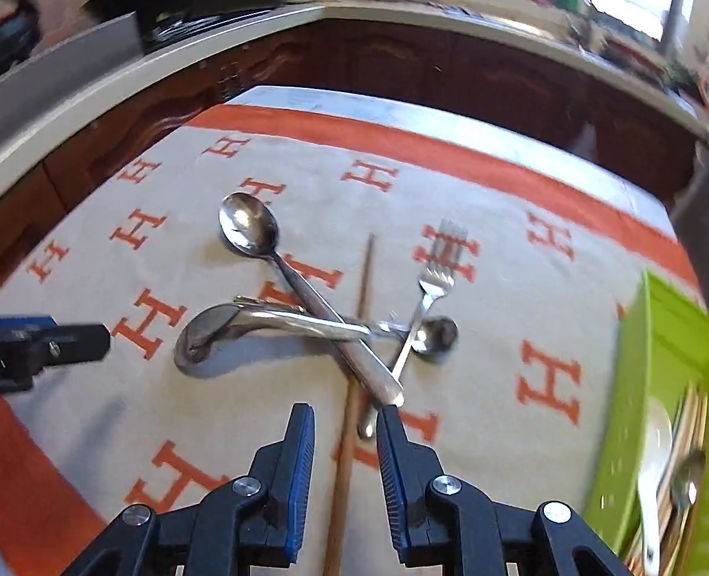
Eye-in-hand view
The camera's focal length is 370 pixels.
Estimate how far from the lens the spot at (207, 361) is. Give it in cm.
20.6
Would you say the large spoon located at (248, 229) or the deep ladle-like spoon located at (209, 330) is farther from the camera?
large spoon
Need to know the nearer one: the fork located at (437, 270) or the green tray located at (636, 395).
green tray
